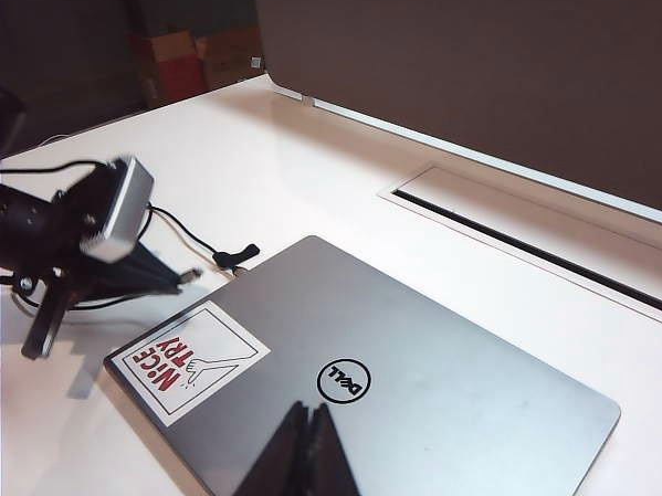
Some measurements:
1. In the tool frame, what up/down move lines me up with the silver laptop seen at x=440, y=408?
20.9 cm down
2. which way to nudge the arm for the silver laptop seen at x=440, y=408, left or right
right
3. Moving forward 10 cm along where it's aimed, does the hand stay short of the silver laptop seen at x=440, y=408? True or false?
true
